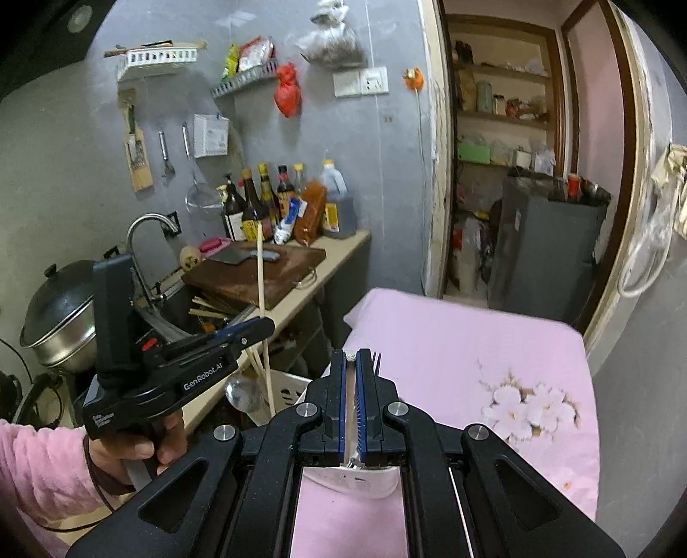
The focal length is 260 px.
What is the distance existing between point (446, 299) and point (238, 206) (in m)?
1.480

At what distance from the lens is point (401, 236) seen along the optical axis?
849 mm

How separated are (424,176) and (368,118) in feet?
0.804

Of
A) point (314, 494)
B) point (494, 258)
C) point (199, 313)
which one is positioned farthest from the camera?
point (494, 258)

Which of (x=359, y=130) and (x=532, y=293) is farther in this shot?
(x=532, y=293)

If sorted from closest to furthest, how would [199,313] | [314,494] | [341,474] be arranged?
[341,474] → [314,494] → [199,313]

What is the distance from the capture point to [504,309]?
1187mm

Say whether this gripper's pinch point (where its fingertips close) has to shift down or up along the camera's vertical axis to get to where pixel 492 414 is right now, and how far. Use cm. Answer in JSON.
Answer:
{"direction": "down", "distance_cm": 14.8}

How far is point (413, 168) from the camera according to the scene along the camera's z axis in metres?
0.711

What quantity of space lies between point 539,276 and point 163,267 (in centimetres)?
154.4

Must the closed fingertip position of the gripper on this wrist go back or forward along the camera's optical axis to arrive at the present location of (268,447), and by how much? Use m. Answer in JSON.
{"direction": "back", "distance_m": 0.070}

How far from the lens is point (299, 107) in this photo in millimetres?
722

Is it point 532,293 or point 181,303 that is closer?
point 181,303

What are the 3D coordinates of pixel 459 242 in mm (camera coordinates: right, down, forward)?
(753, -314, 1609)

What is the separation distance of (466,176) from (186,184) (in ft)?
5.866

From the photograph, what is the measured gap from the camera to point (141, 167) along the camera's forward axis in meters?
0.553

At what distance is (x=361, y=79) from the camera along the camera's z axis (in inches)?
23.41

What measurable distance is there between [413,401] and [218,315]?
582 millimetres

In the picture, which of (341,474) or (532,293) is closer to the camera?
(341,474)

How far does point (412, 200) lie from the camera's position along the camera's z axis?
0.769 metres

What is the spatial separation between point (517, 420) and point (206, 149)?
106.3 cm

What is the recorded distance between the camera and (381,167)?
2.449ft

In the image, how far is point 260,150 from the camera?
2.865 ft

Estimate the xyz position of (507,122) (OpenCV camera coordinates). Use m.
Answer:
(1.196, -1.237, 1.376)

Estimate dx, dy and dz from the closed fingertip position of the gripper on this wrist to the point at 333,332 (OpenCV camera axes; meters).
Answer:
(-0.057, 0.159, 1.093)

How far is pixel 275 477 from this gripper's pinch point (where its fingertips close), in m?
0.083

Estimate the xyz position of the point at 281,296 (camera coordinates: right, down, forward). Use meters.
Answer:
(-0.143, 0.015, 0.579)
